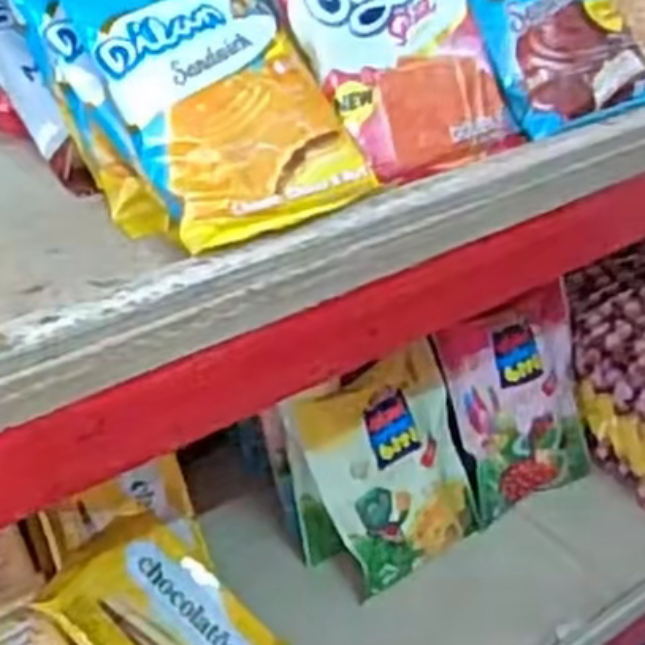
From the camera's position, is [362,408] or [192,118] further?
[362,408]

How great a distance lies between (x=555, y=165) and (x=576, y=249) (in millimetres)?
51

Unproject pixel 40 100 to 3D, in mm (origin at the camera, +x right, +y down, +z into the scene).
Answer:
(-94, -74, 363)

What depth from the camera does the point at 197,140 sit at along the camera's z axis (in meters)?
0.324

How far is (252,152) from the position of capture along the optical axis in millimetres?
329

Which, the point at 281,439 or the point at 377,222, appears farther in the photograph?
the point at 281,439

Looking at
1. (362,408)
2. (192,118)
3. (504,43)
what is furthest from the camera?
(362,408)

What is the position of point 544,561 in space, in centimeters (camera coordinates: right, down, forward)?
(15.8, 17.0, 75.6)

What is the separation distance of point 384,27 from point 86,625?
400 mm

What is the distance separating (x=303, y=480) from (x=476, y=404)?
137 mm

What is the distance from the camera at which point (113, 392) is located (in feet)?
1.003

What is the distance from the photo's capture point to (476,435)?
2.463 ft

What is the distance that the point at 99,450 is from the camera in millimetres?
315

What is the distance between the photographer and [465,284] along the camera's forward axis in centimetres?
38.8

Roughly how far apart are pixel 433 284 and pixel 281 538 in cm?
41.4

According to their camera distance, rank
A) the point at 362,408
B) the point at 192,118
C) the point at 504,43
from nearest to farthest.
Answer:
the point at 192,118 < the point at 504,43 < the point at 362,408

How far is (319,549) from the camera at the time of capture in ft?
2.395

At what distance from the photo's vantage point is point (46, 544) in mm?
655

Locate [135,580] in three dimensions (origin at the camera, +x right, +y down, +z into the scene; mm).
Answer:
(-111, 153, 636)

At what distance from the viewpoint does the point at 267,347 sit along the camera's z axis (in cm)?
33.8

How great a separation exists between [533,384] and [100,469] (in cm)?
49.0

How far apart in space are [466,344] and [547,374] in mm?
69

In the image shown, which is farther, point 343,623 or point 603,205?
point 343,623
